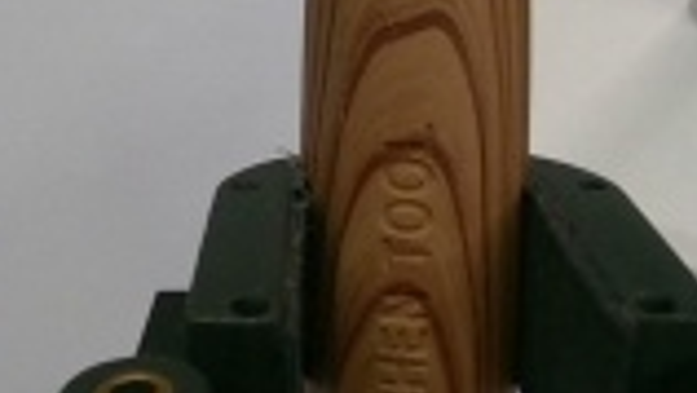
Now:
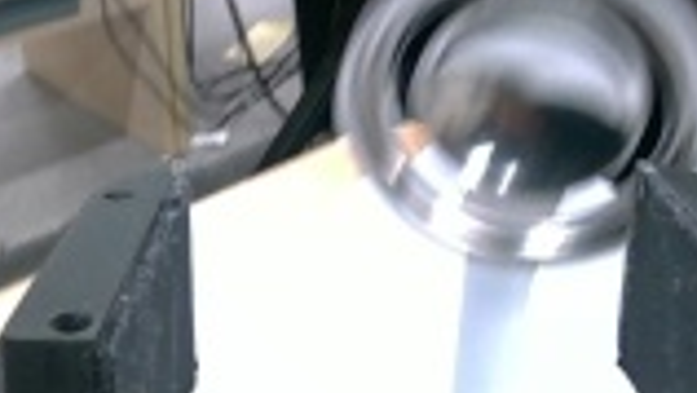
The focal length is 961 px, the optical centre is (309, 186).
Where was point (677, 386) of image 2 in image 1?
on the gripper
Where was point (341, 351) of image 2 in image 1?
out of view
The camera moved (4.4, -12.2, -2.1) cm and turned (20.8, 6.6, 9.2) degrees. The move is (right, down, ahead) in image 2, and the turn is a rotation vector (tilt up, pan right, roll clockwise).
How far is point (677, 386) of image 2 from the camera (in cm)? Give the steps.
Same point in image 1: it moves with the camera, so can't triangulate
Depth ≈ 9.5 cm
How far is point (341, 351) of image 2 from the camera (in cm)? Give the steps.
Same point in image 1: out of view, so can't triangulate
Depth ≈ 49.0 cm
